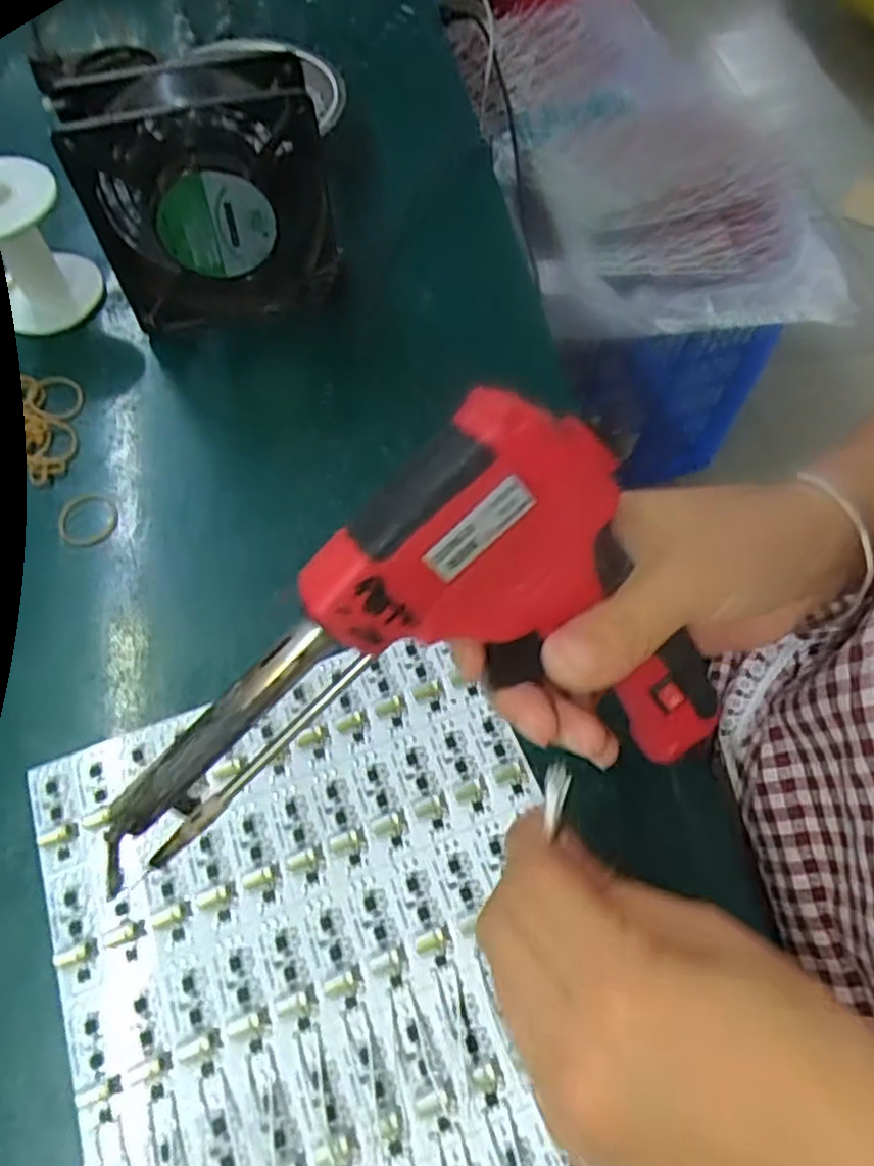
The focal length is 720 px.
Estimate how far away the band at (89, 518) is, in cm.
36.8
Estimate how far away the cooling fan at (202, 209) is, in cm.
39.5
